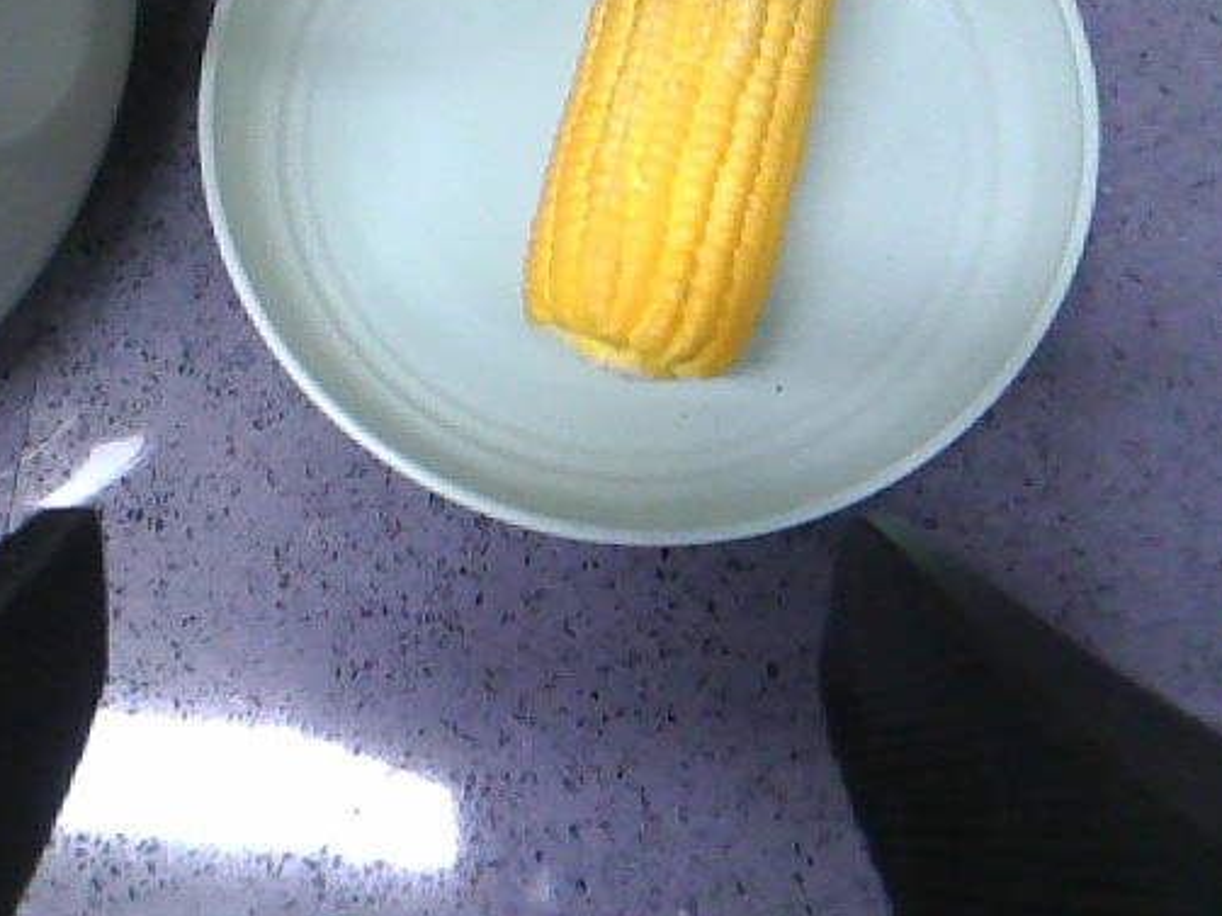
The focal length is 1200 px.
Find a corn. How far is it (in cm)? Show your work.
Position in the image: (654, 251)
Opposite edges: (589, 21), (814, 81)
Size in the image = sqrt((814 - 589)^2 + (81 - 21)^2) = 233 px
True size ≈ 4.9 cm
Depth = focal length * true size / size in the image = 1200 * 4.9 / 233 = 25.2 cm
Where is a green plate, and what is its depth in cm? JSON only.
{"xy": [399, 15], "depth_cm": 29.3}
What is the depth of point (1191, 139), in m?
0.291
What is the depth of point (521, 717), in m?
0.264
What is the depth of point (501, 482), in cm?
25.3
